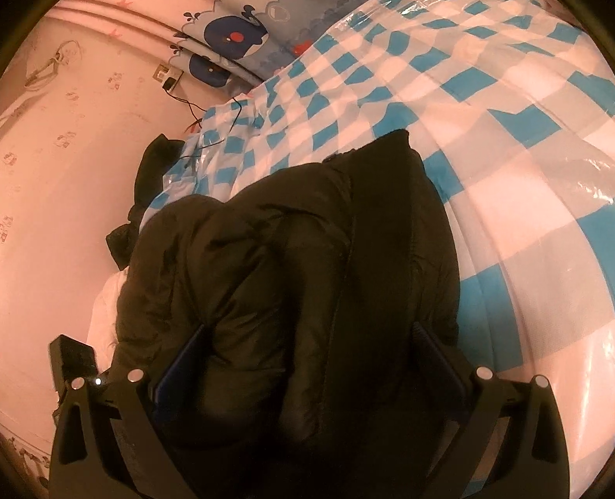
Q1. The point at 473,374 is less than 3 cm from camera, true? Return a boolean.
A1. False

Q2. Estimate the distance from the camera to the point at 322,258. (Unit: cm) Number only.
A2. 12.8

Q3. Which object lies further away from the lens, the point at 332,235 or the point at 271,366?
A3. point at 332,235

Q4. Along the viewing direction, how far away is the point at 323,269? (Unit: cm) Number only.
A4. 12.6

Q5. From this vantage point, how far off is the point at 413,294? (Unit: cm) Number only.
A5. 10.6

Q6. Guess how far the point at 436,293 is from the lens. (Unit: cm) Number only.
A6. 10.9

